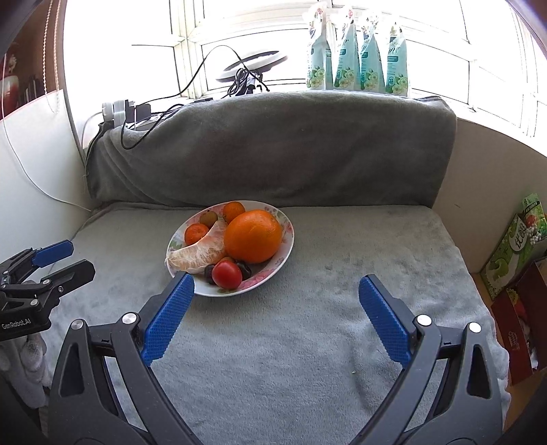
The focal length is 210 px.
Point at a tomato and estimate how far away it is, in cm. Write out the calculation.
Pixel: (226, 274)
Endpoints: (216, 264), (238, 286)
Size in pixels = sqrt((238 - 216)**2 + (286 - 264)**2) = 31 px
True size ~ 3.2 cm
Depth = focal length * true size / size in pixels = 210 * 3.2 / 31 = 21.7 cm
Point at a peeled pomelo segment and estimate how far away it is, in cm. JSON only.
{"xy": [192, 258], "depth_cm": 24.0}
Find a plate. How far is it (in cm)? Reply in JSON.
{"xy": [263, 271], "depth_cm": 24.1}
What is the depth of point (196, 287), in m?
0.218
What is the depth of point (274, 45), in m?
0.791
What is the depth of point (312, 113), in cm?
27.1
